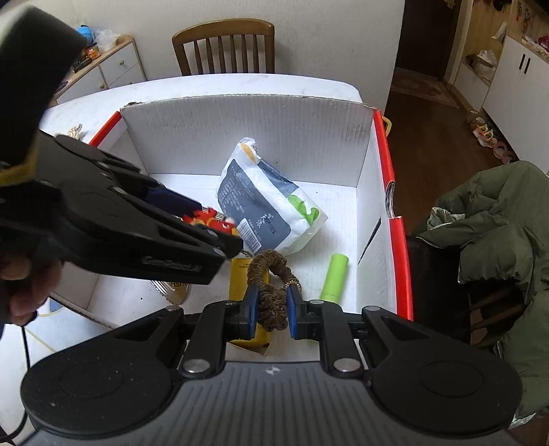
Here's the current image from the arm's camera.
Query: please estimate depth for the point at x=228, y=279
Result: approximately 235 mm
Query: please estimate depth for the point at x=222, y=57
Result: approximately 954 mm
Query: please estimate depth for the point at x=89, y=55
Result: approximately 761 mm
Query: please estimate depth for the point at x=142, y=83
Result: approximately 524 mm
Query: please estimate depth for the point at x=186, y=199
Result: approximately 207 mm
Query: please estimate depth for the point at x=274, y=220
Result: approximately 221 mm
